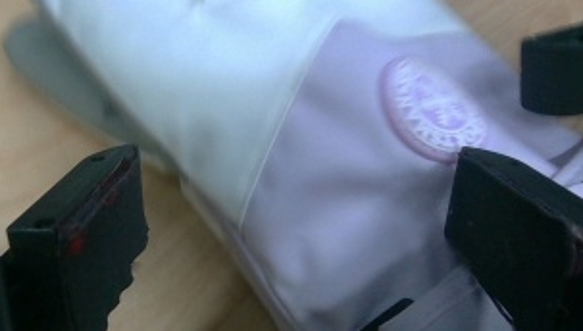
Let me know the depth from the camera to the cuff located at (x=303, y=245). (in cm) 9.8 centimetres.
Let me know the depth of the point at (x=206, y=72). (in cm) 10.3 centimetres.
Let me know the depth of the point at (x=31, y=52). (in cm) 16.1 centimetres.
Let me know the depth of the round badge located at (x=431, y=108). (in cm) 10.1 centimetres.
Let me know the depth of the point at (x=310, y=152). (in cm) 9.8 centimetres.
